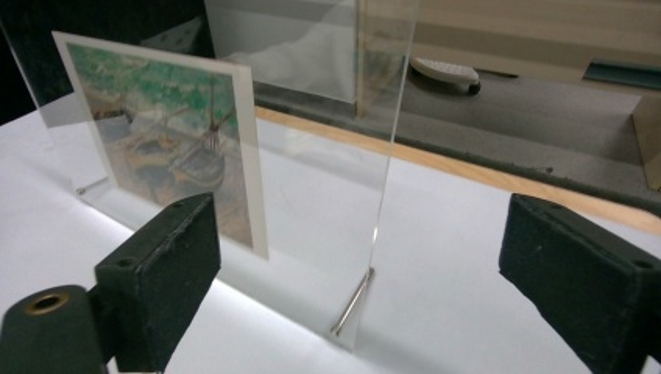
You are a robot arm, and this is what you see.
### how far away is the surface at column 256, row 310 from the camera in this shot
About 26.0 cm from the camera.

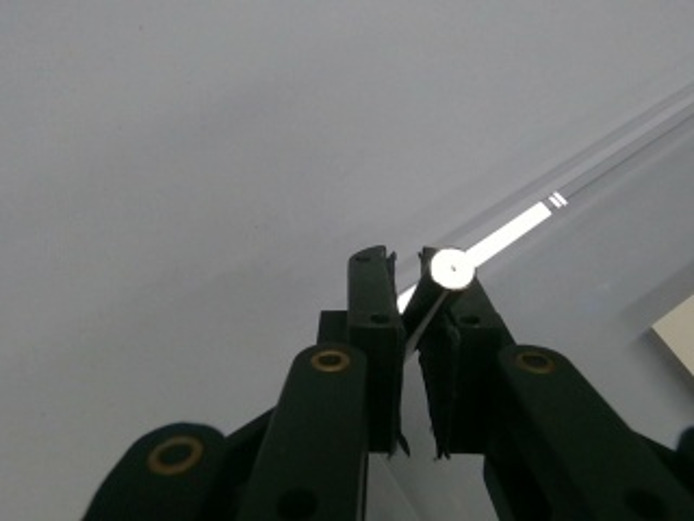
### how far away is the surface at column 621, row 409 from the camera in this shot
About 12.7 cm from the camera.

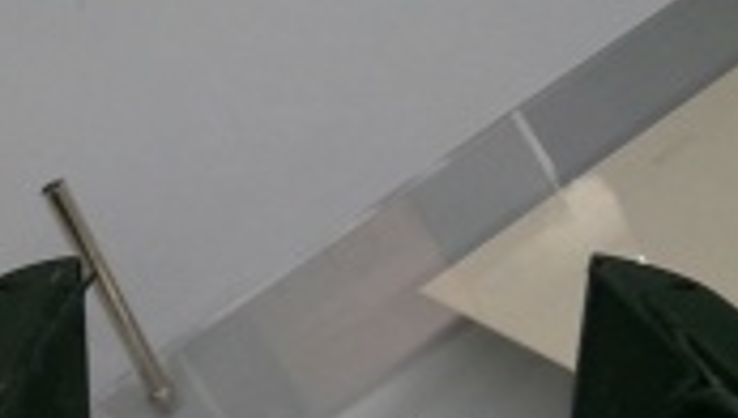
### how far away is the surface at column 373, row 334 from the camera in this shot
About 26.1 cm from the camera.

